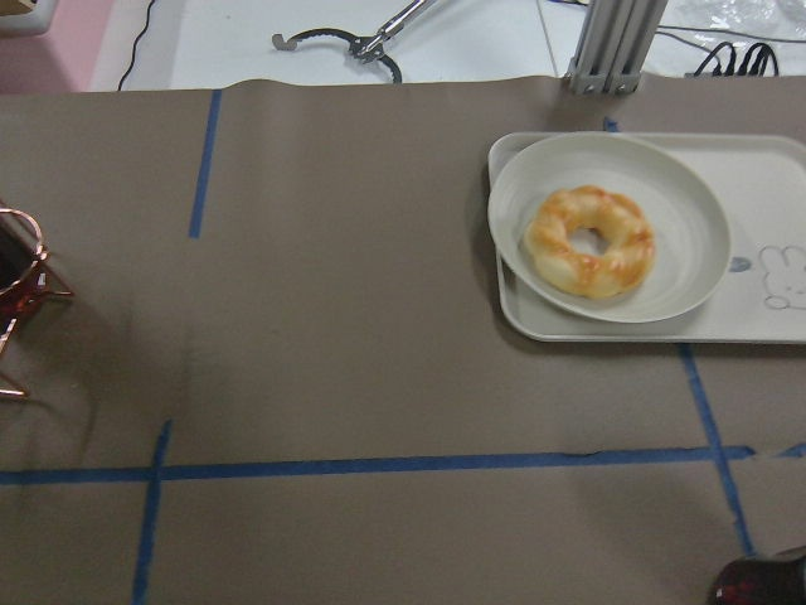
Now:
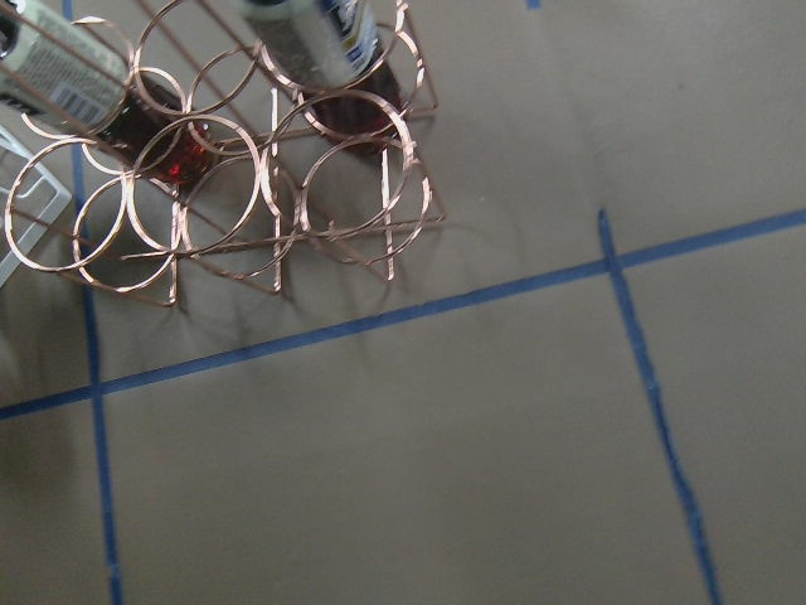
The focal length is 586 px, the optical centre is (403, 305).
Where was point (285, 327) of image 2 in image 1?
out of view
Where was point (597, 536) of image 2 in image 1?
out of view
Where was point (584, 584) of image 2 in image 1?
out of view
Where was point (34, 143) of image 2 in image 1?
out of view
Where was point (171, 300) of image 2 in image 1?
out of view
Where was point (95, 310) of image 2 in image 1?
out of view
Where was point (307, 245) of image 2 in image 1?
out of view
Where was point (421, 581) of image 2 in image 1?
out of view
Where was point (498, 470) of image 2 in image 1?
out of view
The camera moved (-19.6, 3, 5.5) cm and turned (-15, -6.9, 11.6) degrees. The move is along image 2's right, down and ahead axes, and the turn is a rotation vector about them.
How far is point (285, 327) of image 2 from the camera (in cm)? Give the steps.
Same point in image 1: out of view, so can't triangulate
Depth by eye: about 43.4 cm
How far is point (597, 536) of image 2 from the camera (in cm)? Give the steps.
Same point in image 1: out of view, so can't triangulate
Depth by eye: about 36.2 cm
